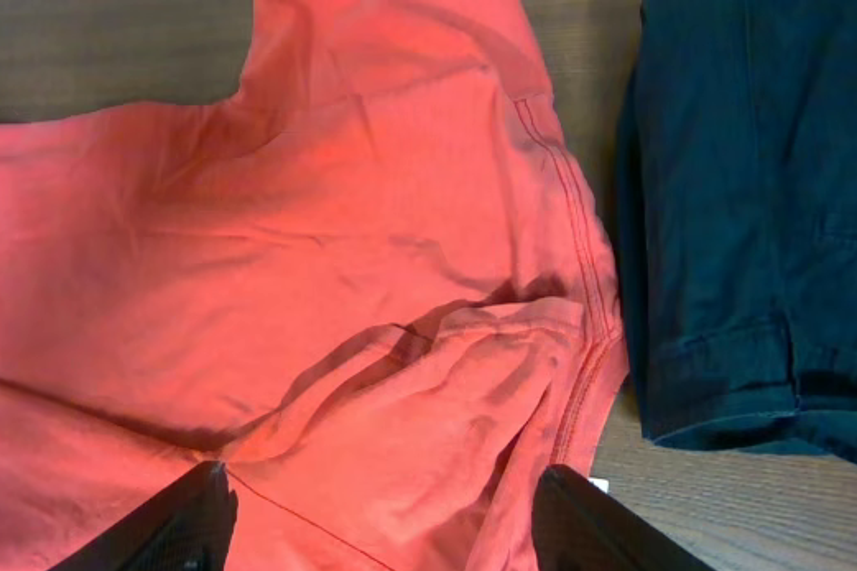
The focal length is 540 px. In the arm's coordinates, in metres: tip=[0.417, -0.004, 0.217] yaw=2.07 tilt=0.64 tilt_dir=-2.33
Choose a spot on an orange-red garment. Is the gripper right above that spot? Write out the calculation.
Orange-red garment: at (275, 280)
Where the gripper would land: (467, 420)
Error right in the image ~ -0.122 m
Error up in the image ~ 0.087 m
Image right, in the arm's axes = (cos(yaw), sin(yaw)) = (cos(2.07), sin(2.07)) = (-0.479, 0.878)
Image up, in the arm's axes = (-sin(yaw), cos(yaw)) = (-0.878, -0.479)
Move = error right * image right + error up * image up = -0.122 * (-0.479, 0.878) + 0.087 * (-0.878, -0.479) = (-0.018, -0.149) m
Goal = tip + move = (0.417, -0.004) + (-0.018, -0.149) = (0.399, -0.153) m
Length of the move = sqrt((-0.018)**2 + (-0.149)**2) = 0.150 m
Lined up (within 0.02 m)? 0.150 >= 0.02, so no
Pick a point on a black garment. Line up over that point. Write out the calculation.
Black garment: at (765, 139)
Where the gripper would land: (467, 420)
Error right in the image ~ 0.144 m
Error up in the image ~ 0.133 m
Image right, in the arm's axes = (cos(yaw), sin(yaw)) = (cos(2.07), sin(2.07)) = (-0.479, 0.878)
Image up, in the arm's axes = (-sin(yaw), cos(yaw)) = (-0.878, -0.479)
Move = error right * image right + error up * image up = 0.144 * (-0.479, 0.878) + 0.133 * (-0.878, -0.479) = (-0.186, 0.063) m
Goal = tip + move = (0.417, -0.004) + (-0.186, 0.063) = (0.231, 0.059) m
Length of the move = sqrt((-0.186)**2 + 0.063**2) = 0.196 m
Already lined up (within 0.02 m)? 0.196 >= 0.02, so no
